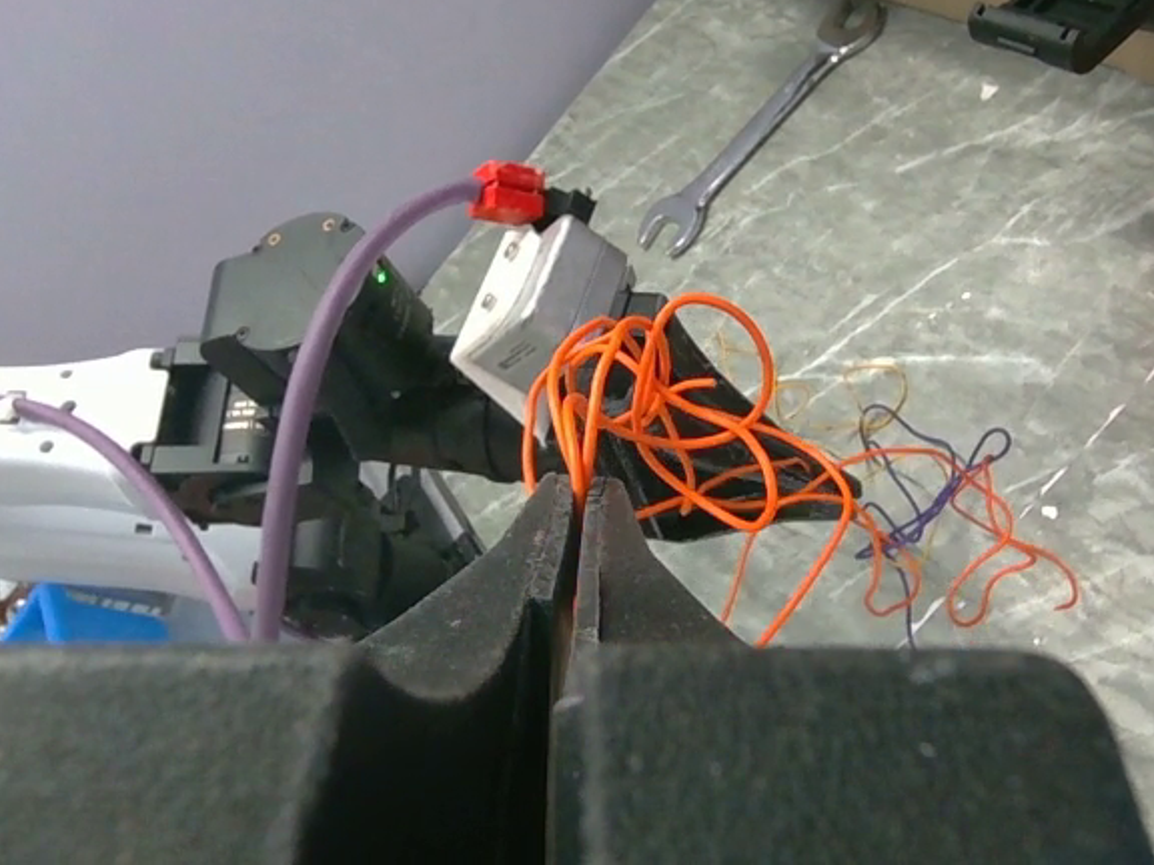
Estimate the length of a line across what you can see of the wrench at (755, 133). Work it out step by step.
True size ≈ 20.1 cm
Edge pixels: (674, 223), (875, 3)
Size in the image = √((875 − 674)² + (223 − 3)²) = 298 px
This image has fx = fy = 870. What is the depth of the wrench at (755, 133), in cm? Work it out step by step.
Depth = focal length × true size ÷ size in the image = 870 × 20.1 ÷ 298 = 58.7 cm
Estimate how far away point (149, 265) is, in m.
0.680
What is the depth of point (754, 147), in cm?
60.7
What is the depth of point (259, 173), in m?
0.686
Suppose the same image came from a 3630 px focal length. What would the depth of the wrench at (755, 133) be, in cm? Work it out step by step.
Depth = focal length × true size ÷ size in the image = 3630 × 20.1 ÷ 298 = 244.8 cm
